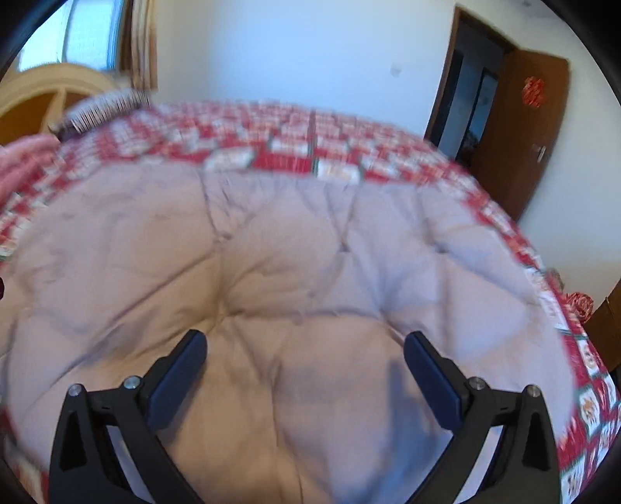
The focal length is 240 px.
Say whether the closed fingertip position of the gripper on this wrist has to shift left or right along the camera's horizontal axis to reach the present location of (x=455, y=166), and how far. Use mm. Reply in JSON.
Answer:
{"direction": "right", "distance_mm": 532}

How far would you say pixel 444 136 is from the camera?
9.852ft

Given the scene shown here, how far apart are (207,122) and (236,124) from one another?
0.350 ft

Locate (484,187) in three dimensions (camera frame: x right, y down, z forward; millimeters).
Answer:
(1932, -830, 1902)

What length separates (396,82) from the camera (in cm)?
149.9

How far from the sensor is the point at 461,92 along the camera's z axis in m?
2.43

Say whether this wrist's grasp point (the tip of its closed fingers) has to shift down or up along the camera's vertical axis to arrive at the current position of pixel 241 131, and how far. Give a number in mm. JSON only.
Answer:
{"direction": "up", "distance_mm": 381}

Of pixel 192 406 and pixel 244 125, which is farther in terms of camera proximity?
pixel 244 125

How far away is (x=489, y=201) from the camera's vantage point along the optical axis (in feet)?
1.58

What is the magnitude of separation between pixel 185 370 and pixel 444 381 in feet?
0.32

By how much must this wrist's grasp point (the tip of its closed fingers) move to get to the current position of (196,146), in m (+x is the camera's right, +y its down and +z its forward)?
(-0.231, -0.289, 0.297)

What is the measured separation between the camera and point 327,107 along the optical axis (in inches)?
67.97

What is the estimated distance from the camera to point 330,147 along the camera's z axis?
502mm

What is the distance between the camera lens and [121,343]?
82 mm

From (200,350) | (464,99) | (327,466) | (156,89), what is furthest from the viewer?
(464,99)

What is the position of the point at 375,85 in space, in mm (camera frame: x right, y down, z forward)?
(614, -1549, 1549)

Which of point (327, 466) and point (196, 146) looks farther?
point (196, 146)

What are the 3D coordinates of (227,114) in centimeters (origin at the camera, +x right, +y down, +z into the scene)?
(-28.9, -56.6, 73.0)

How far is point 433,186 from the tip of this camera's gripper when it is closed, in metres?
0.47

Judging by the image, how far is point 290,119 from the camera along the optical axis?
0.72 meters

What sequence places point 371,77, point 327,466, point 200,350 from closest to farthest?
point 327,466 < point 200,350 < point 371,77

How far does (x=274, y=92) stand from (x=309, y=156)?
5.764ft

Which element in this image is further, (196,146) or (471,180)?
(471,180)

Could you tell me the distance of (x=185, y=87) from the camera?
1.48m

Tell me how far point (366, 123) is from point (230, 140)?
72.1 cm

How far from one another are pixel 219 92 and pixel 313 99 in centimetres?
82.9

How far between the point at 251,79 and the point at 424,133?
165.4 centimetres
